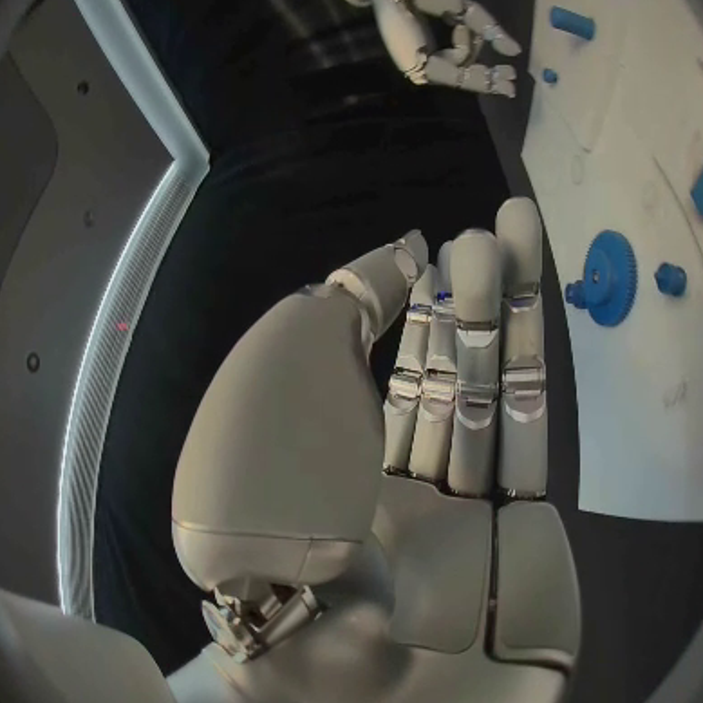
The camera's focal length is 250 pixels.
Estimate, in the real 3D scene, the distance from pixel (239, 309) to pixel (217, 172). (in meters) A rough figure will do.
About 1.18 meters apart.
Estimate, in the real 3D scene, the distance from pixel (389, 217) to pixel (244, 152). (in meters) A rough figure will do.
About 1.28 meters apart.
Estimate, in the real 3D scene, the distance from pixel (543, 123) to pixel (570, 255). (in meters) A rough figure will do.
About 0.14 meters apart.
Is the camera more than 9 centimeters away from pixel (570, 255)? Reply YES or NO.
YES.
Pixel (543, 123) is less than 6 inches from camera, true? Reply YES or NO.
NO.
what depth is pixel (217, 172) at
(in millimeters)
It's 1465 millimeters away.
